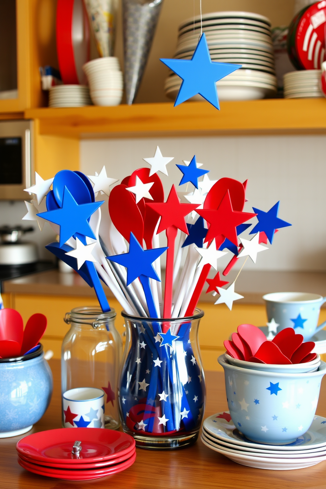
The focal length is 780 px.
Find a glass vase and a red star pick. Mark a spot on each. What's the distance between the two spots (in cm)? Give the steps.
Glass vase: pixel (162, 381), depth ≈ 123.8 cm
Red star pick: pixel (224, 220), depth ≈ 120.8 cm
Gap in the image plane ≈ 27.1 cm
Depth gap = 123.8 - 120.8 = 3.0 cm
Straight-line distance = sqrt(gap in the image plane^2 + depth gap^2) = sqrt(27.1^2 + 3.0^2) = 27.3 cm
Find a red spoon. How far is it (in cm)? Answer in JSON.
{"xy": [33, 332], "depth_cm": 139.8}
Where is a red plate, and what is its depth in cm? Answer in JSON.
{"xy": [66, 440], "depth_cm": 124.6}
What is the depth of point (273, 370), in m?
1.173
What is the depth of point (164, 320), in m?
1.227
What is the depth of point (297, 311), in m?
1.652
